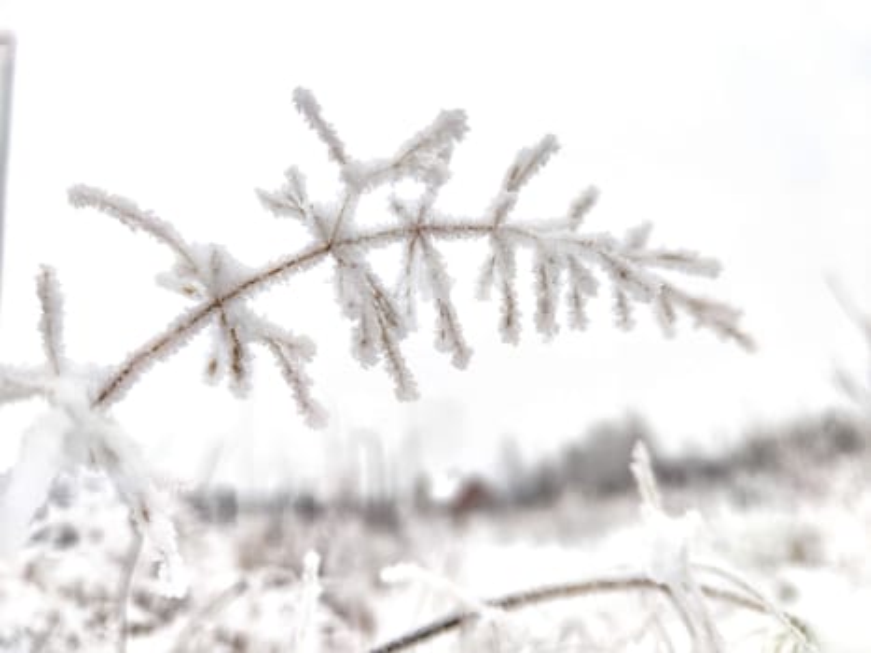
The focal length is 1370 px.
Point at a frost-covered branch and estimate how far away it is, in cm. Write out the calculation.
Location: (422, 263)
Opposite edges: (75, 202), (713, 263)
Size in the image = sqrt((713 - 75)^2 + (263 - 202)^2) = 641 px
Actual size ≈ 11.5 cm
Distance from the camera = focal length * actual size / size in the image = 1370 * 11.5 / 641 = 24.6 cm
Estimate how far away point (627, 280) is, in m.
0.26
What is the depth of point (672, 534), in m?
0.28
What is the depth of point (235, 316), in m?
0.23
